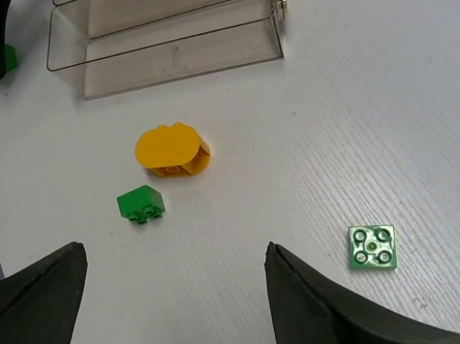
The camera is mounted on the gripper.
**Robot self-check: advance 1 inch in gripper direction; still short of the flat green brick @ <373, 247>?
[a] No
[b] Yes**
[b] Yes

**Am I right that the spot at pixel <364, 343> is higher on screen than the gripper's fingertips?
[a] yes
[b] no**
[b] no

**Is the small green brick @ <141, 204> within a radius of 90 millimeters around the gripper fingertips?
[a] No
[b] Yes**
[a] No

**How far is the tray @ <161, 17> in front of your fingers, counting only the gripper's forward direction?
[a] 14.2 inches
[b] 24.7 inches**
[a] 14.2 inches

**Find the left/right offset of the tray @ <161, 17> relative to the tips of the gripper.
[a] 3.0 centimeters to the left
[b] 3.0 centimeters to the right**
[a] 3.0 centimeters to the left

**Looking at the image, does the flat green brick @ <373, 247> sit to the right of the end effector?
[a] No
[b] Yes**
[b] Yes

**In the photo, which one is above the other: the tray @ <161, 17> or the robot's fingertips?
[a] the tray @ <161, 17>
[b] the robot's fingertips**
[a] the tray @ <161, 17>

